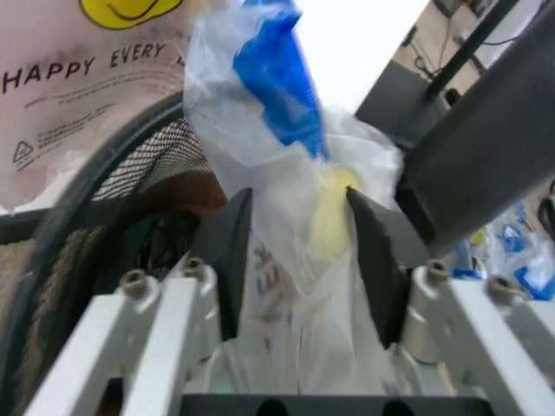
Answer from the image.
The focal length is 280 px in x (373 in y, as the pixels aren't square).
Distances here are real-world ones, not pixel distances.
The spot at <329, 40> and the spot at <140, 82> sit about 11.8 inches from each other.
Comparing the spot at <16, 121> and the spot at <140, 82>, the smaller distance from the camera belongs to the spot at <16, 121>.
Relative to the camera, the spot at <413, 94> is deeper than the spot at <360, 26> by 30.5 inches.
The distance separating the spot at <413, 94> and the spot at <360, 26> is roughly 36.2 inches.
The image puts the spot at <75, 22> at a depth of 8.7 inches.
